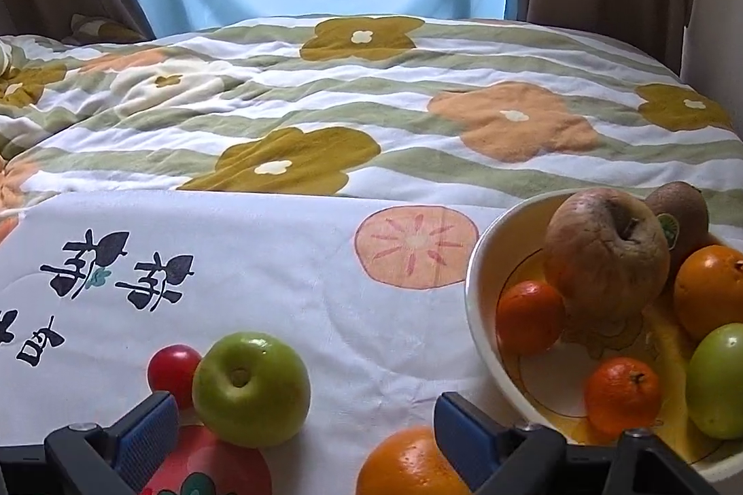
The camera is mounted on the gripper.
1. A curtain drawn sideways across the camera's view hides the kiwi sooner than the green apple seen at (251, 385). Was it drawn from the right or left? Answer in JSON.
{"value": "right"}
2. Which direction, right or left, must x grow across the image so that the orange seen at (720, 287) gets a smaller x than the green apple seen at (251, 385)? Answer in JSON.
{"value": "left"}
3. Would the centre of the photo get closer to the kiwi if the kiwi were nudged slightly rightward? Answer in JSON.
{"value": "no"}
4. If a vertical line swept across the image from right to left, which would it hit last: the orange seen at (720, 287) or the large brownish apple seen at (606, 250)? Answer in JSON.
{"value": "the large brownish apple"}
